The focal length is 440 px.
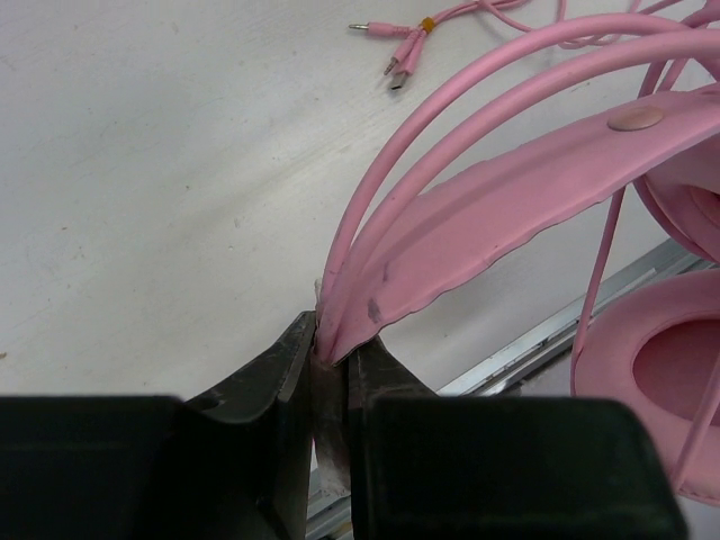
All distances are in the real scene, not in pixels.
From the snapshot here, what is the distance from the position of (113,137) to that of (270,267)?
151mm

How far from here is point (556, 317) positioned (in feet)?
1.250

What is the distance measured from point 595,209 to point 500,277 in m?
0.104

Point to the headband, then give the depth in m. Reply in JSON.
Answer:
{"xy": [506, 203], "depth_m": 0.104}

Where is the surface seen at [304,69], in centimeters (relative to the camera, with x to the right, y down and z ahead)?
(-3.7, -15.9, 34.1)

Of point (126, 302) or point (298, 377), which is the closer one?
point (298, 377)

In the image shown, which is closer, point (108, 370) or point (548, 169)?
point (548, 169)

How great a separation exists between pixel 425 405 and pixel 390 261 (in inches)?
3.09

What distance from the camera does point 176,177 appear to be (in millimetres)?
334

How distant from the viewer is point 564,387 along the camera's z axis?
0.383m

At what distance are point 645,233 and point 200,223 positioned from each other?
0.378 m

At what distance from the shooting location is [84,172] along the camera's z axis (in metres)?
0.325

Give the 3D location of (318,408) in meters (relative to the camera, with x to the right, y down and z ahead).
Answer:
(-0.009, 0.036, 0.117)

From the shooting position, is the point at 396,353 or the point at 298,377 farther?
the point at 396,353

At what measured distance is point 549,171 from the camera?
103 millimetres

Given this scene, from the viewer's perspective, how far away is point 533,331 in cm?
37.9

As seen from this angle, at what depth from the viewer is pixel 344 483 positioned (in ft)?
0.379

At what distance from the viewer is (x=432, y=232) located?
110mm
